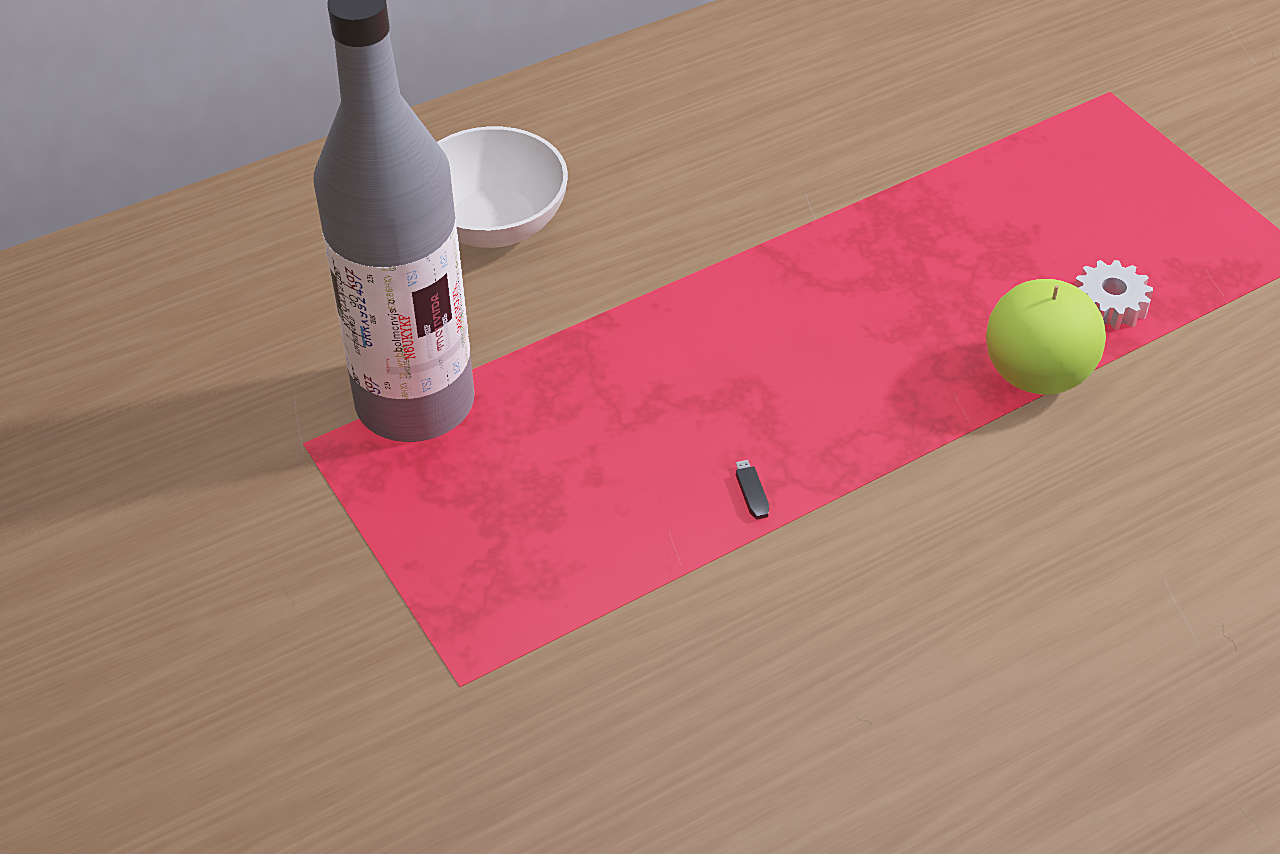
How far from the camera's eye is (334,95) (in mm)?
1527

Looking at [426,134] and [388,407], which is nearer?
[426,134]

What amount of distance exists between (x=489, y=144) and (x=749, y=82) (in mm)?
214

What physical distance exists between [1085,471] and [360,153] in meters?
0.476

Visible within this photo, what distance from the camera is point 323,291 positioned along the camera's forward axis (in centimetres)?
123.6

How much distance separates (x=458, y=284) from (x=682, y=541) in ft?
0.658

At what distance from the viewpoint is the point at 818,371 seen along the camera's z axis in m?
1.185

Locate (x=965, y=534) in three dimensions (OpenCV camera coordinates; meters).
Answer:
(0.193, 0.064, 1.099)

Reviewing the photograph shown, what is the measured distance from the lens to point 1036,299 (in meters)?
1.133

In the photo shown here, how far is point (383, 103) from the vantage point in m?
0.979

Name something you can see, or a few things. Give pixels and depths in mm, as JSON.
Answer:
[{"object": "gear", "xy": [1116, 292], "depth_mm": 1226}, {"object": "plug", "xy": [752, 490], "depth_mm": 1113}]

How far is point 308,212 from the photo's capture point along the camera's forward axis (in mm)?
1288

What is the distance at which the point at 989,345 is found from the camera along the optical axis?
1.154 m

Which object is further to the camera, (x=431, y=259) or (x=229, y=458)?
(x=229, y=458)

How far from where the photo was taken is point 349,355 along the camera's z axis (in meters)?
1.113

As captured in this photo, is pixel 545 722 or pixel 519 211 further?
pixel 519 211

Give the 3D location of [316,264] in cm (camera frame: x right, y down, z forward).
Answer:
(-21.9, -11.0, 125.4)

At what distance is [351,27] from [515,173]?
1.184 feet
